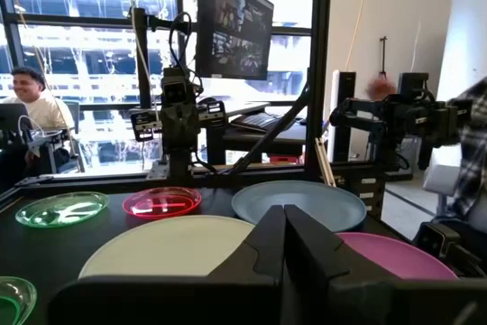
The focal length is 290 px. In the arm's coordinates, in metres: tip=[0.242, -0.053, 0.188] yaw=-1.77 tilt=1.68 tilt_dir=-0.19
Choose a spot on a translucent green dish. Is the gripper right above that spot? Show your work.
Translucent green dish: at (0, 298)
Spot straight below the gripper: below the picture
Error right in the picture ≈ -0.308 m
Error up in the picture ≈ 0.192 m
Picture right, in the arm's axes = (cos(yaw), sin(yaw)) = (cos(-1.77), sin(-1.77)) = (-0.198, -0.980)
Picture up, in the arm's axes = (-sin(yaw), cos(yaw)) = (0.980, -0.198)
Move = error right × picture right + error up × picture up = -0.308 × (-0.198, -0.980) + 0.192 × (0.980, -0.198) = (0.249, 0.264) m
Target = tip + move = (0.242, -0.053) + (0.249, 0.264) = (0.491, 0.211) m
Length of the move = √(0.249² + 0.264²) = 0.363 m
Lined up (within 0.02 m)? 0.363 ≥ 0.02, so no
